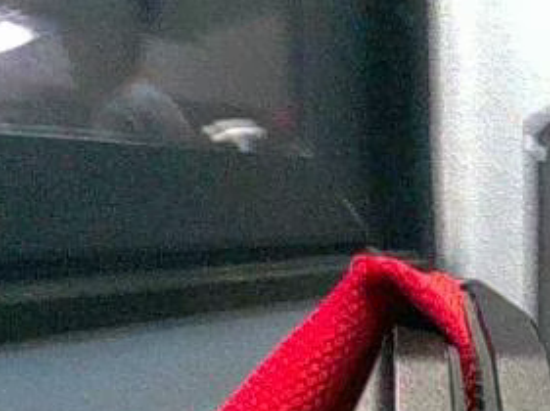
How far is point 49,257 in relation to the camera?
17.58 inches

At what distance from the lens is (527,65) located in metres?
0.646

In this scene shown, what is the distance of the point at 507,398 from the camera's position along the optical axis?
0.079 m

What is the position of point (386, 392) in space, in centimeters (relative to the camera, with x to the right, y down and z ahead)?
(1.2, 2.0, 8.5)

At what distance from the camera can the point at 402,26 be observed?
26.43 inches

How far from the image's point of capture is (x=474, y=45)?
67.5 cm

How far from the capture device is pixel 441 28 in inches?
26.25

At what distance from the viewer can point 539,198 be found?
483 millimetres

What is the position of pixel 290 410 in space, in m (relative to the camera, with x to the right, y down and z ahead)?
(0.002, 0.024, 0.095)

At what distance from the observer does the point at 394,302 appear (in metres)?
0.096

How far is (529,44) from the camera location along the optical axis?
645mm
